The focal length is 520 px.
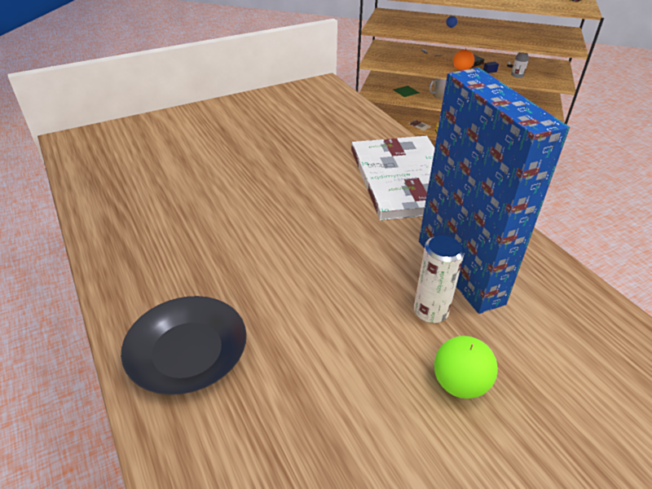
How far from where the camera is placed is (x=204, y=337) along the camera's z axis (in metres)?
0.750

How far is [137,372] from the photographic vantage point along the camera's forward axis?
691 millimetres

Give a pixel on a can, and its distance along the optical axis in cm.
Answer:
[438,278], 71.5 cm

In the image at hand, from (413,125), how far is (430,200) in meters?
1.516

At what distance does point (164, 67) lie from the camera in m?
1.225

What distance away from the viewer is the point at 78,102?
118.0 cm

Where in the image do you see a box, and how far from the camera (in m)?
(489, 180), 0.688 m

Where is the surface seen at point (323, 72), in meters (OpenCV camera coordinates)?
(-0.006, -0.477, 1.442)

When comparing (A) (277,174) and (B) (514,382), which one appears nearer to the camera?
(B) (514,382)

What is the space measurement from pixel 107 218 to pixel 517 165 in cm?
71.7

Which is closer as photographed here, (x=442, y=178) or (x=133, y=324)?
(x=133, y=324)

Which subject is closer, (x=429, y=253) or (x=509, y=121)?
(x=509, y=121)

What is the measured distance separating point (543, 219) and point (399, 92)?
0.787 m

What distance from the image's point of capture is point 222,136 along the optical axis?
1186 millimetres

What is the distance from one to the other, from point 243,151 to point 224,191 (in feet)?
0.495

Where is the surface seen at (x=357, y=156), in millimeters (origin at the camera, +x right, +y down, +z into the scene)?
(66, -185, 1093)

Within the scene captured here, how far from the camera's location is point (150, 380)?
68.4cm

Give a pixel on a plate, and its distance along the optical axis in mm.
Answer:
(183, 345), 740 mm

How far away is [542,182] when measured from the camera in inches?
25.64

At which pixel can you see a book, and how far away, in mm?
[395,174], 1040 mm

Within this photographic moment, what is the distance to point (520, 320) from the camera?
78.7 cm
